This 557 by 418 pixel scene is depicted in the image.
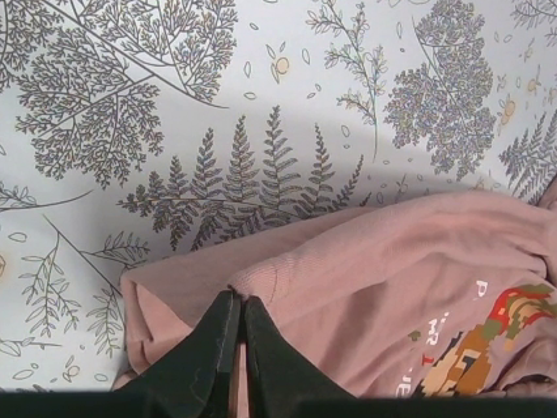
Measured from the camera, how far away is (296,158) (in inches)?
10.74

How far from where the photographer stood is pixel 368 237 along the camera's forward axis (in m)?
0.26

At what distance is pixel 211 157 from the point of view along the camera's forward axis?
0.24 meters

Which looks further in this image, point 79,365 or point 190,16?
point 79,365

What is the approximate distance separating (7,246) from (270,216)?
131 mm

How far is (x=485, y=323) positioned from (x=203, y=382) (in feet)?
1.50

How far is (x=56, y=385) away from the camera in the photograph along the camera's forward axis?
9.34 inches

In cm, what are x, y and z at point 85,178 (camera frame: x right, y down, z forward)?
(-8.0, -1.3, 20.9)

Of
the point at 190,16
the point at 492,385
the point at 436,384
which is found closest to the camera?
the point at 190,16

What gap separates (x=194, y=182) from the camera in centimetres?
24.1

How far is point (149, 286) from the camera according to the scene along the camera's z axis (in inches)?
8.26

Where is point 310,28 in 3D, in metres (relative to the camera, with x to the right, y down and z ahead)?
(0.015, -0.085, 0.248)

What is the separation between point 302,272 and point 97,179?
94 millimetres

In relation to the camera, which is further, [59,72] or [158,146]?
[158,146]

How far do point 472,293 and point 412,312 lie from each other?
0.224 feet

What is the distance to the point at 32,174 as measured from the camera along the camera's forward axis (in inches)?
7.70

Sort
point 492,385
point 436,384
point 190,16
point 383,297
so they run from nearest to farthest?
1. point 190,16
2. point 383,297
3. point 436,384
4. point 492,385

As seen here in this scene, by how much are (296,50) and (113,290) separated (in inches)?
5.62

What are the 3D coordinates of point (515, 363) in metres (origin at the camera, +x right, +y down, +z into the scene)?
(0.257, 0.168, 0.562)

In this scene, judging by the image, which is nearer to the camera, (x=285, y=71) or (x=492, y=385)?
(x=285, y=71)

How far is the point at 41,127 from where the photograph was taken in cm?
19.1

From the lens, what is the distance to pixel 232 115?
0.786ft

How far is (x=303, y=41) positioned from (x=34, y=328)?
182 mm
